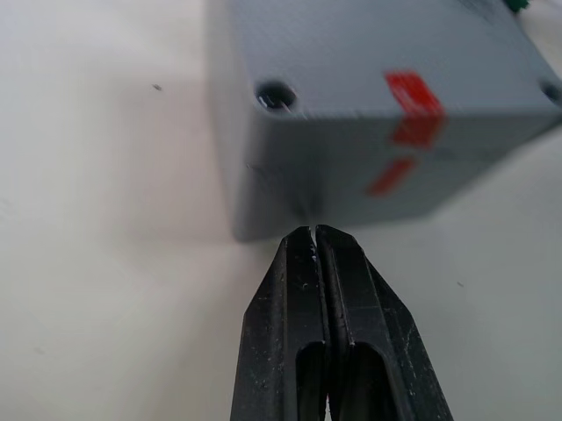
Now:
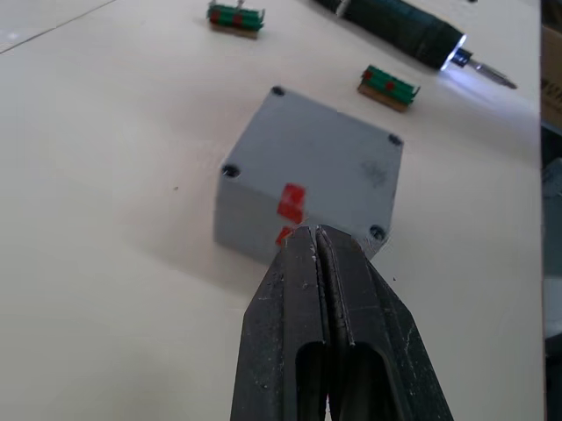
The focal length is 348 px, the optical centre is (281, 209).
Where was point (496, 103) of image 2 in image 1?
out of view
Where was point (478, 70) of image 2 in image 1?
out of view
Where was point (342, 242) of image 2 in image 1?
on the gripper
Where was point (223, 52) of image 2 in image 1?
out of view
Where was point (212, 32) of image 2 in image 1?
out of view
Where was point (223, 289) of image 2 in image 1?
[210, 249]
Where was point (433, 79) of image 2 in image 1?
out of view
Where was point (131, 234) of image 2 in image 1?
[78, 150]
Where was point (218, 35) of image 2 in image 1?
out of view
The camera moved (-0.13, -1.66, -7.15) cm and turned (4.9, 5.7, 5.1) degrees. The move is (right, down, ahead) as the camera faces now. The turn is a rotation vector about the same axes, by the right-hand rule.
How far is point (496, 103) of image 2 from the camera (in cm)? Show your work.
In image 1: out of view, so can't triangulate
Estimated depth ≈ 34.4 cm
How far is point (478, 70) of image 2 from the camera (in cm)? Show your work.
In image 1: out of view, so can't triangulate
Estimated depth ≈ 37.2 cm
